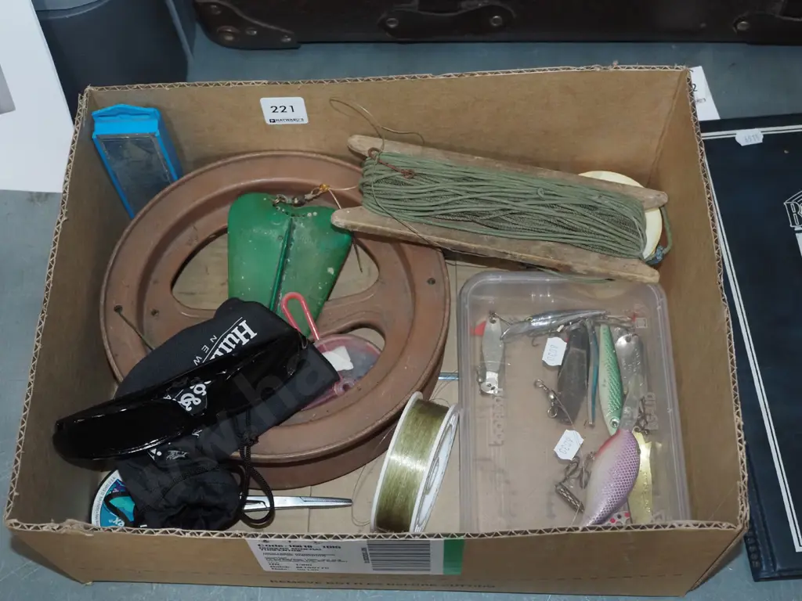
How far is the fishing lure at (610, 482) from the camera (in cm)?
59.7
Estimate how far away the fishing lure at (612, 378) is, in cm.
62.7
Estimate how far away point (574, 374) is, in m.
0.627
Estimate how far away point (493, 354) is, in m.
0.637
